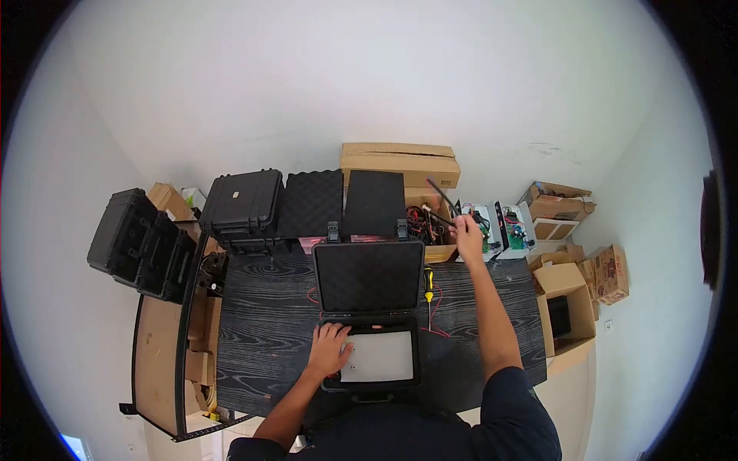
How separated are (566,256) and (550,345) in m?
1.194

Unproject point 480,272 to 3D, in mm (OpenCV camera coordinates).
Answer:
(284, 99, 497)

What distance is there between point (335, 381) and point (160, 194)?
1.376 meters

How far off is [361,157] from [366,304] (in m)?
0.698

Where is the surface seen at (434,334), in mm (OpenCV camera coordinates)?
(240, 334, 671)

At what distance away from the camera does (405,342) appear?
60.3 centimetres

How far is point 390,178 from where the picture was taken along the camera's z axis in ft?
2.556

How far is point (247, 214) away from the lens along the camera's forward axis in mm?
641

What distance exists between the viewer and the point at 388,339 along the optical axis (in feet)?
1.983

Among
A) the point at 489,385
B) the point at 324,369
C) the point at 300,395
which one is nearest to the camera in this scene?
the point at 489,385

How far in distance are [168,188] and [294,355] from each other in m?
1.211

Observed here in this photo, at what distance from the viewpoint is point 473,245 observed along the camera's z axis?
20.74 inches

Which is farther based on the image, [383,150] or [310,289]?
[383,150]

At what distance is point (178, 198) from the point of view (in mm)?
1169

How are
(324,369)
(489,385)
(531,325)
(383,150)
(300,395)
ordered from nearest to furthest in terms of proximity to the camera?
(489,385) < (300,395) < (324,369) < (531,325) < (383,150)

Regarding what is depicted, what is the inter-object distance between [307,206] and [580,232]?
2.240m

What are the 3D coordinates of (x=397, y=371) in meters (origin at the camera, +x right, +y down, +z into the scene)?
(0.105, 0.390, 0.561)

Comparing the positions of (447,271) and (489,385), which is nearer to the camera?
(489,385)

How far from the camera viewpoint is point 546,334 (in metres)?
0.632

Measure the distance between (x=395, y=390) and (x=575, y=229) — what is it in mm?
2007

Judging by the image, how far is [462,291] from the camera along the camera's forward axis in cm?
76.0

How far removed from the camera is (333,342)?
0.571m
